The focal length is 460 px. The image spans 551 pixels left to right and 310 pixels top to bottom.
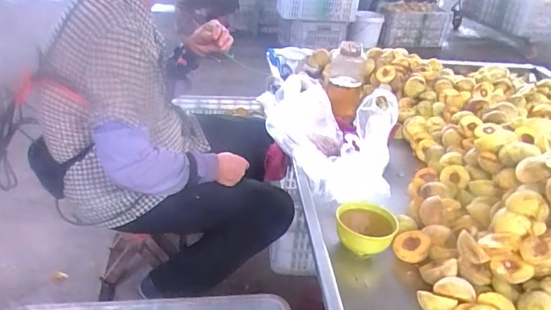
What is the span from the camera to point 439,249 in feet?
2.73

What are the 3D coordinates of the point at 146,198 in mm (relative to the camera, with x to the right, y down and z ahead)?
(-275, 92, 955)

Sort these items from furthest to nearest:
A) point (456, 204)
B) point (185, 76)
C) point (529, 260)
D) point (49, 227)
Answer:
1. point (49, 227)
2. point (185, 76)
3. point (456, 204)
4. point (529, 260)

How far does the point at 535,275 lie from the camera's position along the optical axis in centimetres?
73.3

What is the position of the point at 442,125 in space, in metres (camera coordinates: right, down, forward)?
(0.461, -0.082, 1.303)

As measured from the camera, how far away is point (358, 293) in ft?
2.55

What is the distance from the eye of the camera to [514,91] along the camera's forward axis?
1559 mm

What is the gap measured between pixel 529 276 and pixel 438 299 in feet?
0.47

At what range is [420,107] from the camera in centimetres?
138.9

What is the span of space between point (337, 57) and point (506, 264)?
0.76 m

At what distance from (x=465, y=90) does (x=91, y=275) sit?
3.951 ft

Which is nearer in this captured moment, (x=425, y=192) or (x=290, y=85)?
(x=425, y=192)

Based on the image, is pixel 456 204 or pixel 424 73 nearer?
pixel 456 204

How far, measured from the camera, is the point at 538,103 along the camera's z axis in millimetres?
1465

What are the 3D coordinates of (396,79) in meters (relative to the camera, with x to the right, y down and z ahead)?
(0.379, -0.237, 1.471)

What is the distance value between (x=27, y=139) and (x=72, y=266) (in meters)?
0.45

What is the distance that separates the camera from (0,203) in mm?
1474

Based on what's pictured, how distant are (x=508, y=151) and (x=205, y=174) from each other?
61.1 cm

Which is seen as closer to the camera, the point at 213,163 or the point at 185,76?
the point at 213,163

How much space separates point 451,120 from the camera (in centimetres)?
128.8

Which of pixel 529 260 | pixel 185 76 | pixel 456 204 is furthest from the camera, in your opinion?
pixel 185 76

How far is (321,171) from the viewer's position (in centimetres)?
103.8

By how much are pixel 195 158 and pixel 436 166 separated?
21.74 inches
